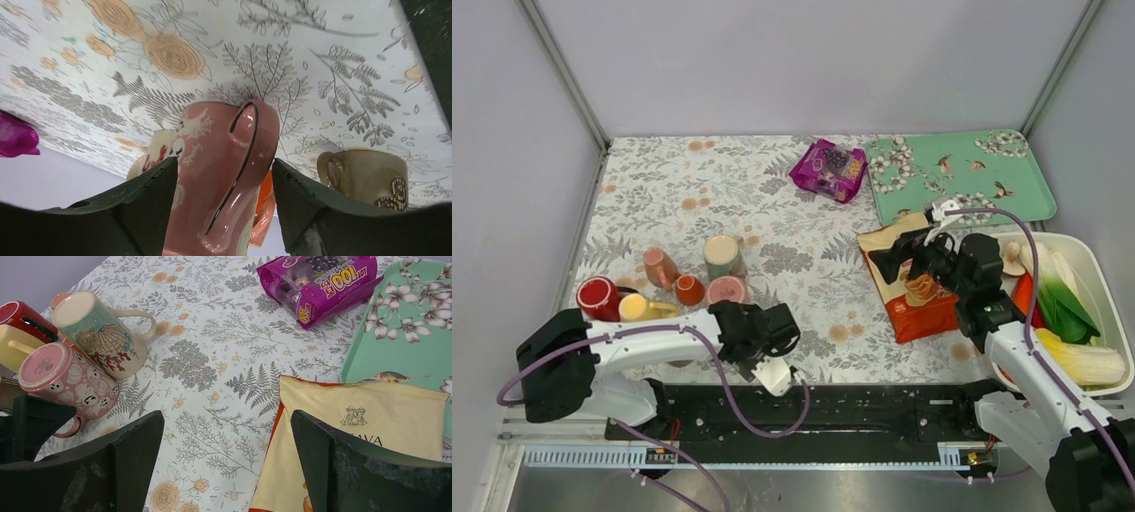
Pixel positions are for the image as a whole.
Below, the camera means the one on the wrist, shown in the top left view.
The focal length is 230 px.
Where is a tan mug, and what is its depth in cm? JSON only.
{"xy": [368, 173], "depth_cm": 18.2}
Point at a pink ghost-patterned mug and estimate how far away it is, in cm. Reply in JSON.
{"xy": [213, 181], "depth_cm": 15.3}
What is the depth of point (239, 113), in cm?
16.0
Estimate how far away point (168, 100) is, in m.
0.20
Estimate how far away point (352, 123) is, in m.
0.17
